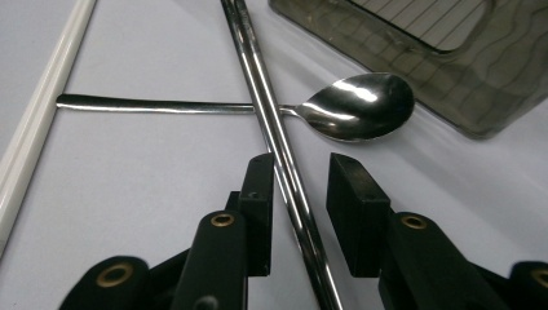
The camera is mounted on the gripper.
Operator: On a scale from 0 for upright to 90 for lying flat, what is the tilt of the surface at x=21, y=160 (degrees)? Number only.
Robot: 90
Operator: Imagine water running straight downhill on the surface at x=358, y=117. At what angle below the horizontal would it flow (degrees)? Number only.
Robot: 26
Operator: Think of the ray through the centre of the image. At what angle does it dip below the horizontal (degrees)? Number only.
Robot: 64
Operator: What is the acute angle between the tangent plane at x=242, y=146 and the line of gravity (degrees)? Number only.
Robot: 90
